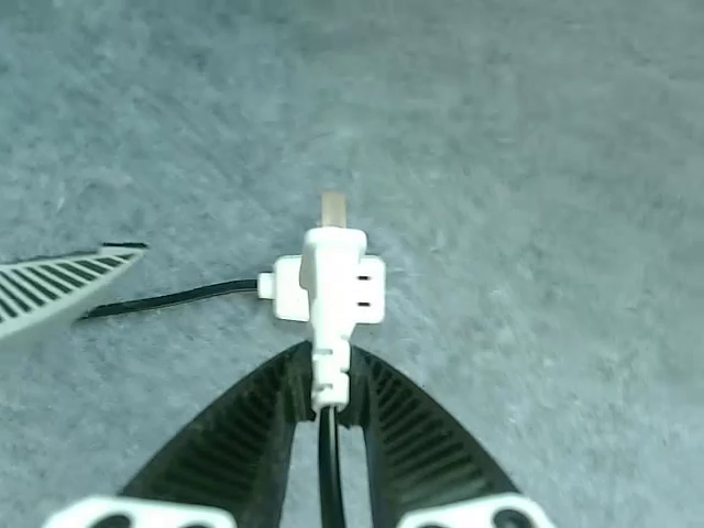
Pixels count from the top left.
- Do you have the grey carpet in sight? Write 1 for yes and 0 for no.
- 1
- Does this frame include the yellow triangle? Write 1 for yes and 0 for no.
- 0
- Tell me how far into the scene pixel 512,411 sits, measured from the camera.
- 248 millimeters
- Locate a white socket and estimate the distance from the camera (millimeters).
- 369,290, 220 millimeters
